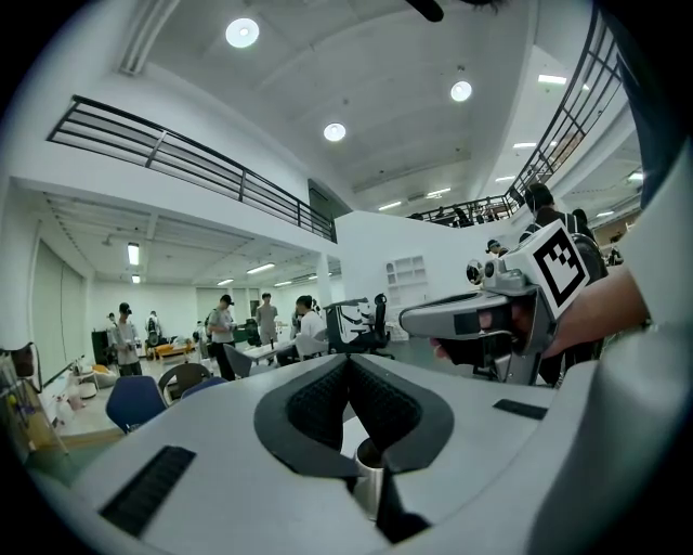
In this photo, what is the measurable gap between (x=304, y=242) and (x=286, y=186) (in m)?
1.711

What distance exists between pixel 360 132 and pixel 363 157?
1.233 metres

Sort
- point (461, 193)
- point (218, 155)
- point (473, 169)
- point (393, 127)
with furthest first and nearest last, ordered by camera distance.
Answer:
point (461, 193) → point (473, 169) → point (393, 127) → point (218, 155)

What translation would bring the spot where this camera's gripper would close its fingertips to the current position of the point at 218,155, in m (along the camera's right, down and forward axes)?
(-2.365, -2.244, 2.013)

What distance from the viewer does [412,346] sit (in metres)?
3.357

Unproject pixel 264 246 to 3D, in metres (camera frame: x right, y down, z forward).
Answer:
(-2.112, -0.734, 3.907)

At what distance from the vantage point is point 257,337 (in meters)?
5.346

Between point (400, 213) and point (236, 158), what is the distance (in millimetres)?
9645

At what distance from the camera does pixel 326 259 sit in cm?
468.6

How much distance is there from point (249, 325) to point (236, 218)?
15.190 ft

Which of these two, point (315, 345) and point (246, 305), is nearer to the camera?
point (315, 345)

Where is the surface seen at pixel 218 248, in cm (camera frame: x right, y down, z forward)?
(-317.4, -65.1, 339.9)

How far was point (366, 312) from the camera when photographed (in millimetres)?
4604

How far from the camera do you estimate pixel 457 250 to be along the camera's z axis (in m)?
4.087

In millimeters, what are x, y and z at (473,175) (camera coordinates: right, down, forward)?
(6414, -5087, 6307)

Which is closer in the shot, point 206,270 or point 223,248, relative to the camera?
point 223,248

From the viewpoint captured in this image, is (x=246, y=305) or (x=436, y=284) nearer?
(x=436, y=284)

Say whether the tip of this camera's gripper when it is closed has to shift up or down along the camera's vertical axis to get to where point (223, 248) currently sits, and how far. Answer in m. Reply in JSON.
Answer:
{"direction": "up", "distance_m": 0.711}

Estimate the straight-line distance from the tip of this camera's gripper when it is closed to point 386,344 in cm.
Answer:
280.5

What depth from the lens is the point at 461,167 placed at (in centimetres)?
624.7

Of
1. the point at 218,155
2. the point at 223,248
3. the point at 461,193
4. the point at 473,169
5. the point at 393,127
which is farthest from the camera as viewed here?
the point at 461,193

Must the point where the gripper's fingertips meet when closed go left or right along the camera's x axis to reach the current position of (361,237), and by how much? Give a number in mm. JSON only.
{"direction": "right", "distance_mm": 439}

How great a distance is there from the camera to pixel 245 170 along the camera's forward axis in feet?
8.833

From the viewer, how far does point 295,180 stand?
4.457m

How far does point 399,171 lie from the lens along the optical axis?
6.843 m

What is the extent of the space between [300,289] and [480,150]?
1072.4 cm

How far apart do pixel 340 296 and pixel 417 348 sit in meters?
5.287
